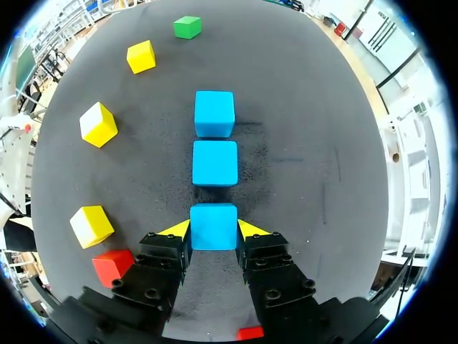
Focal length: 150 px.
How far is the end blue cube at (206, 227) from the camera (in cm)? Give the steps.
True span ≈ 2.8 cm
Endpoints: (190, 227), (237, 227)
Apparent span = 237 - 190 = 47 px
Distance = focal length × true span / apparent span = 150 × 2.8 / 47 = 8.9 cm
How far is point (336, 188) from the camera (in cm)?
12.5
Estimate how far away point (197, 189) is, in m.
0.12
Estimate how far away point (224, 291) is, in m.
0.10
